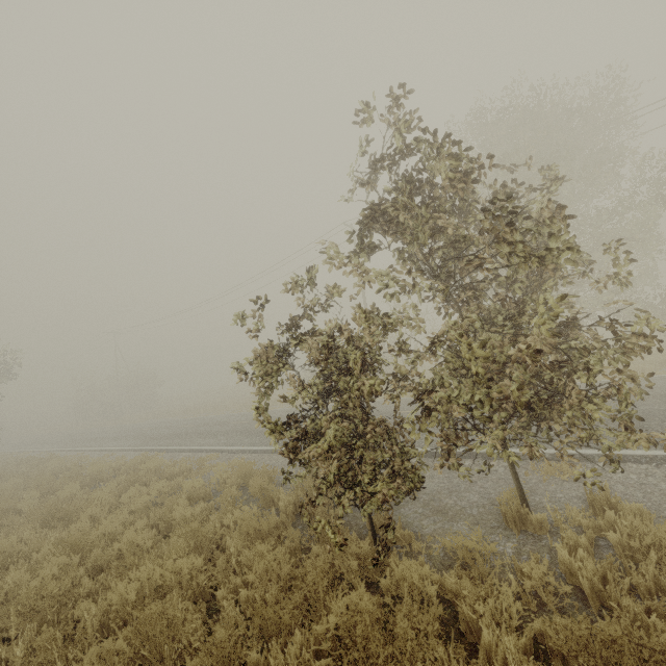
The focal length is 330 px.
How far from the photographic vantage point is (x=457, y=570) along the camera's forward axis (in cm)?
389

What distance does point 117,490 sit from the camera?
9.95 meters

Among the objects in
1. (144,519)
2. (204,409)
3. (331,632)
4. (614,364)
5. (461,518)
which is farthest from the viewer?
(204,409)

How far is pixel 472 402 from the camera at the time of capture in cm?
370

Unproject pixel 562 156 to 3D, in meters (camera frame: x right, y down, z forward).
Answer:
(9.70, -7.46, 14.08)

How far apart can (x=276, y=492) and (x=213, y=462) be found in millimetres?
5642

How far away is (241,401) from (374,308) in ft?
98.1

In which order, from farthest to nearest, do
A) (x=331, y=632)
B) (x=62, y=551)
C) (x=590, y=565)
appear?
(x=62, y=551), (x=590, y=565), (x=331, y=632)

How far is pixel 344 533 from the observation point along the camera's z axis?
5.04 metres

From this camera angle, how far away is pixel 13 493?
1166cm

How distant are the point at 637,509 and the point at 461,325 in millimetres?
3187

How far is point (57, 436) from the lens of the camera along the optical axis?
31.5m

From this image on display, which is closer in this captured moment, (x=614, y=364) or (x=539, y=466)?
(x=614, y=364)

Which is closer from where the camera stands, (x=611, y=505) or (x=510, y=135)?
(x=611, y=505)

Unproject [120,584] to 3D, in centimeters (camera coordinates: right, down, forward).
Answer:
(-282, 333, 441)

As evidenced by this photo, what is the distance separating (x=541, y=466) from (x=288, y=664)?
511 cm

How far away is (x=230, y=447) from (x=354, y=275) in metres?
10.7

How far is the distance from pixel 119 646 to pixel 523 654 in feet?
12.9

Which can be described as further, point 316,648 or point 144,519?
point 144,519

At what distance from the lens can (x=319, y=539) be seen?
16.6ft

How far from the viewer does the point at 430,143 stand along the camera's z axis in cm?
388

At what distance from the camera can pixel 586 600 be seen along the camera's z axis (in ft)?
11.1
